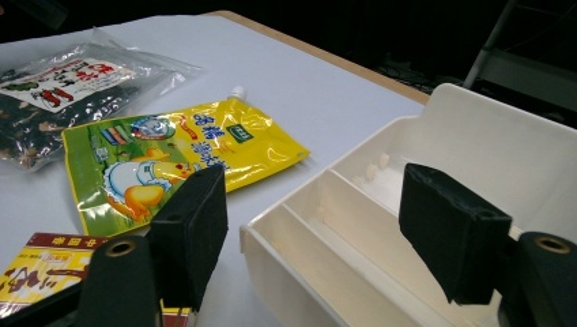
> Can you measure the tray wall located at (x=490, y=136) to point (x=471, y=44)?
Straight line: 1922 millimeters.
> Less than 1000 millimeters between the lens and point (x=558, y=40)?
No.
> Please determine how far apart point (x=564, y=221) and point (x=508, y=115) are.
roughly 88 millimeters
